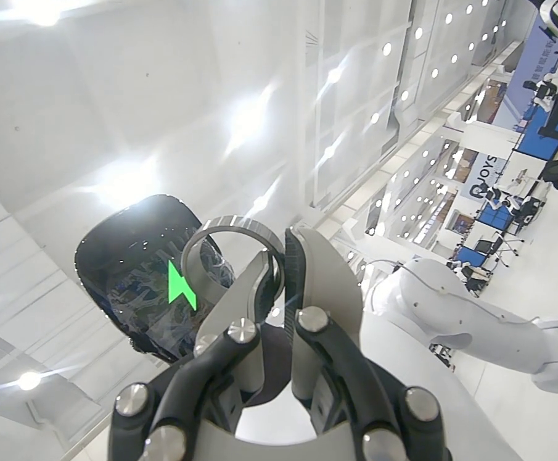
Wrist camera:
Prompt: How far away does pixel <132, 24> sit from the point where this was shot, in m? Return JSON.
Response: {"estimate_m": 2.34}

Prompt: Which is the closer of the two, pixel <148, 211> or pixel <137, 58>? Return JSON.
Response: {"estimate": "pixel <148, 211>"}

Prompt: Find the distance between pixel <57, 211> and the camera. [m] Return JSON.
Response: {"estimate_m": 2.48}

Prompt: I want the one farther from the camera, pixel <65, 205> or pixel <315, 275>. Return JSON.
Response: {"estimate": "pixel <65, 205>"}

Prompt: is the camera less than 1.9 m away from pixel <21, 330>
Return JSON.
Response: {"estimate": false}

